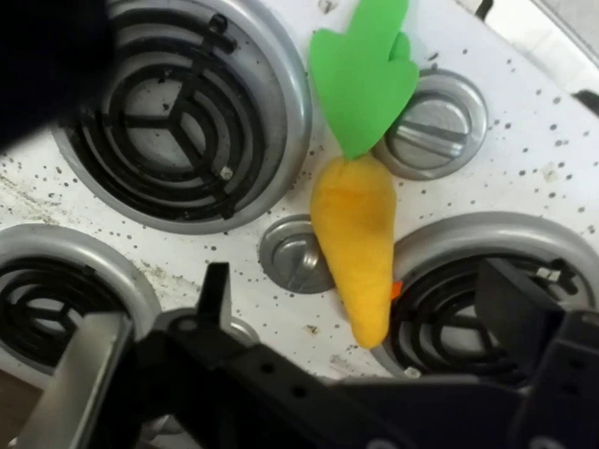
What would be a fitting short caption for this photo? Toy carrot on a stovetop
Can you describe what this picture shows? A soft orange-yellow toy carrot with a green top lies among the knobs and coil burners of a speckled white stove, with dark gripper parts in the foreground.
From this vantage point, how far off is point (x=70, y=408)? 3.1 inches.
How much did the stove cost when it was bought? Can't tell from the photo
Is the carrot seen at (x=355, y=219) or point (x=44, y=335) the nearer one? The carrot seen at (x=355, y=219).
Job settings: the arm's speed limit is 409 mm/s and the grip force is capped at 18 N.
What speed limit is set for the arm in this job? The arm's speed limit is set to 409 mm/s.
